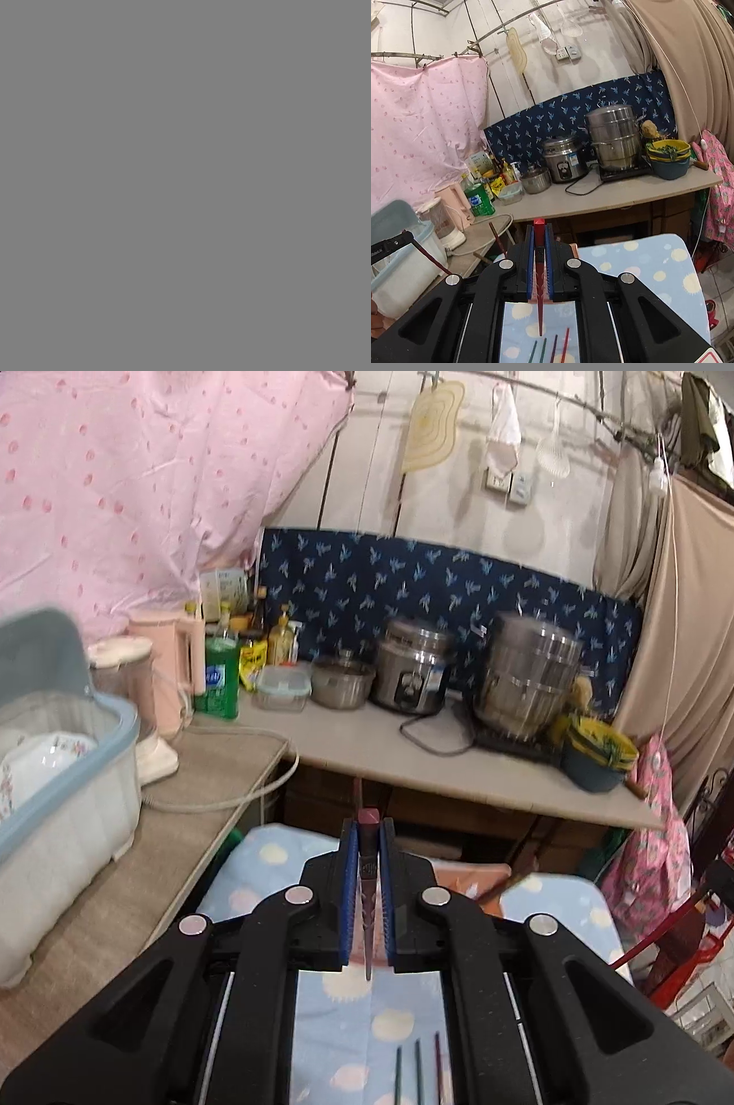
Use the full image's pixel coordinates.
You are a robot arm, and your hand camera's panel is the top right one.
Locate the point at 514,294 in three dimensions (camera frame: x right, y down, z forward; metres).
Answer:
(-0.015, 0.047, 0.060)

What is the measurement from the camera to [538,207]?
2.823 feet

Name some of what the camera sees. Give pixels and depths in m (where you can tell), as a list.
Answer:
- dotted cloth [650,268]: 0.369 m
- red chopstick [540,279]

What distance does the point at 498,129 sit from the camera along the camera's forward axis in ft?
4.264

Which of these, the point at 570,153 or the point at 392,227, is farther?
the point at 570,153

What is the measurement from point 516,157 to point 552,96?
56.5cm

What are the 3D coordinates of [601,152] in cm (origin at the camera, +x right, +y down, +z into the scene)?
(24.8, -14.9, 85.4)

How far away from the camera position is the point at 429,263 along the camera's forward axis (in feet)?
1.380

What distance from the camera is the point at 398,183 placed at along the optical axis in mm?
581

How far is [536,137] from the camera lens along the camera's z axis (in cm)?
126.2

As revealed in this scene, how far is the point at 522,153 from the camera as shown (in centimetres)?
136.1

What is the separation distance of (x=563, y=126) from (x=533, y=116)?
227 millimetres

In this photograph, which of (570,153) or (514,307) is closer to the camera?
(514,307)

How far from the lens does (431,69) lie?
0.803m

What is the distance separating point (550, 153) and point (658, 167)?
23.62 inches

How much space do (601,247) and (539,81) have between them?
1214 mm

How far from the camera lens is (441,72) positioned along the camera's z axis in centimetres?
86.1

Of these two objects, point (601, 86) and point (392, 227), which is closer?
point (392, 227)
